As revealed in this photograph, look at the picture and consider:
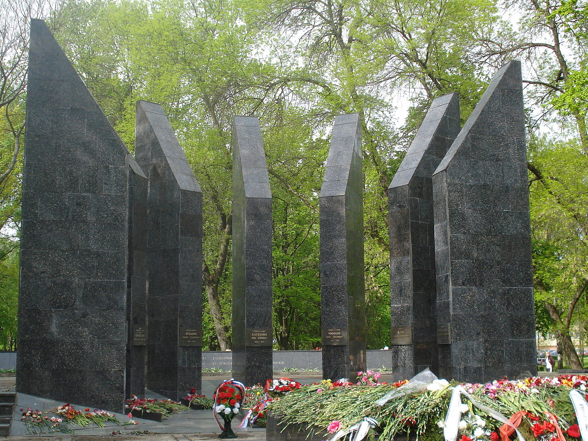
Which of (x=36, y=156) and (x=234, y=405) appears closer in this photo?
(x=234, y=405)

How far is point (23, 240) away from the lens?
447 inches

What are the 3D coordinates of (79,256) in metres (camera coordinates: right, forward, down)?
(-3.94, 11.57, 0.66)

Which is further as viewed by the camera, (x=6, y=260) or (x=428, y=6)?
(x=6, y=260)

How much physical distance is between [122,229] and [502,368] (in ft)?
24.5

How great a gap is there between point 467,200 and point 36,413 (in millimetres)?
8552

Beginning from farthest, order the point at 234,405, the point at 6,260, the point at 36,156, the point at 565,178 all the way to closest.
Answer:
the point at 6,260 → the point at 565,178 → the point at 36,156 → the point at 234,405

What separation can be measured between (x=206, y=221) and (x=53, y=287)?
18.6m

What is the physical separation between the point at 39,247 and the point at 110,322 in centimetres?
187

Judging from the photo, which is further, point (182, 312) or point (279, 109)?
point (279, 109)

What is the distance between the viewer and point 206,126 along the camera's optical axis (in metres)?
28.6

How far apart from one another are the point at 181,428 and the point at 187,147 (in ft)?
55.6

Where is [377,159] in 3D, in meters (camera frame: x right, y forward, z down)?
(3.18, 24.42, -2.34)

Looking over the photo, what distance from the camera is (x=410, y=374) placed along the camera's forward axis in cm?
1298

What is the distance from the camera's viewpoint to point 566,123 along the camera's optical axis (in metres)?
22.2

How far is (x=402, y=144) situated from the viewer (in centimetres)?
2550

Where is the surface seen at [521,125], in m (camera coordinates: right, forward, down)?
(4.53, 12.82, -1.89)

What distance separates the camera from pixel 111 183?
473 inches

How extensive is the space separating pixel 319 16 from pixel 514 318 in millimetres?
19437

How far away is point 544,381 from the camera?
541 centimetres

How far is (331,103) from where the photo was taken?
25269mm

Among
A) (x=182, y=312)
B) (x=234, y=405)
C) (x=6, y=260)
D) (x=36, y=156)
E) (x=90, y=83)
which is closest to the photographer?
(x=234, y=405)

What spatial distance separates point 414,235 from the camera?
13678 mm
